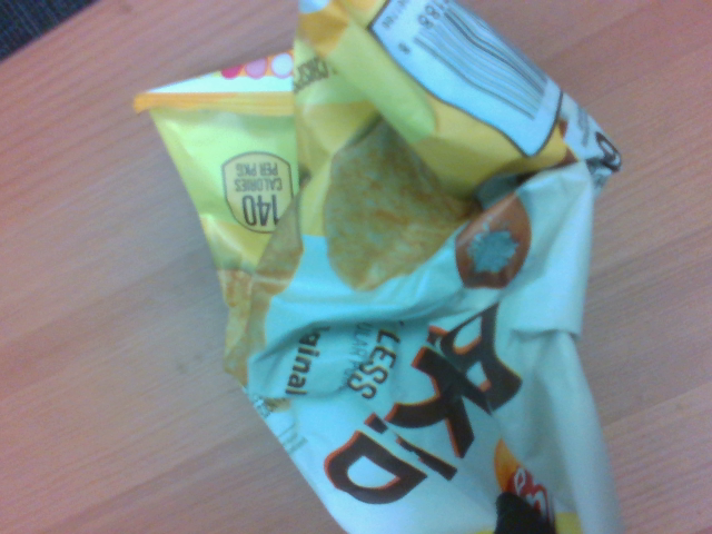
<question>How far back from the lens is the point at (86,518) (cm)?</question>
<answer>19.2 cm</answer>
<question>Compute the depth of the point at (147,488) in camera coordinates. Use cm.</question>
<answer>19.0 cm</answer>
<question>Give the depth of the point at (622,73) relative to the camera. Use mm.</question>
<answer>163 mm</answer>
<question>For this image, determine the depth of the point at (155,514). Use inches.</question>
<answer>7.5 in</answer>
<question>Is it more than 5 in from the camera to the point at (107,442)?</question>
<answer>yes</answer>
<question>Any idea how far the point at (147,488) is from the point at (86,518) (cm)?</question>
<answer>2.0 cm</answer>
